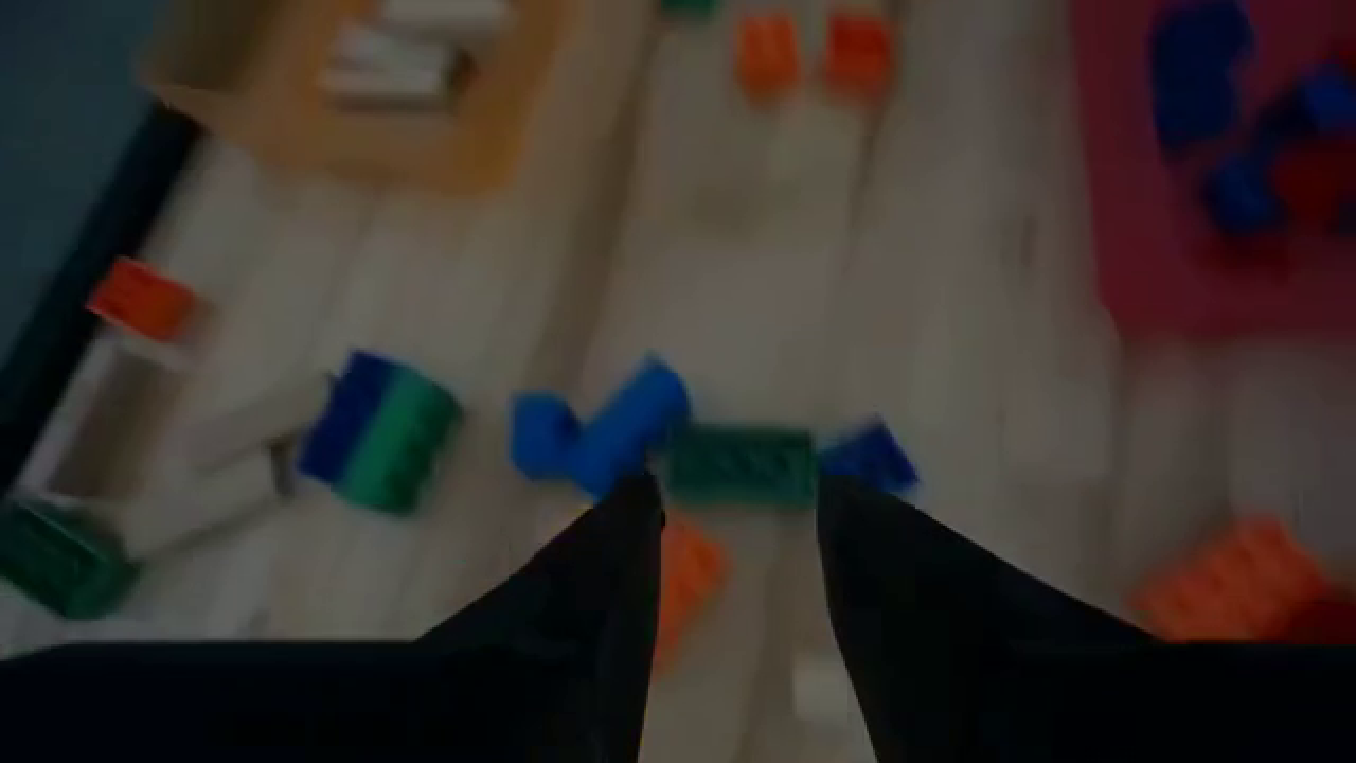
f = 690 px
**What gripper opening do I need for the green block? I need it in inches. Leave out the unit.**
1.4

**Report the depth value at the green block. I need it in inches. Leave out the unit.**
11.8

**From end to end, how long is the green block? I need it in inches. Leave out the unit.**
2.6

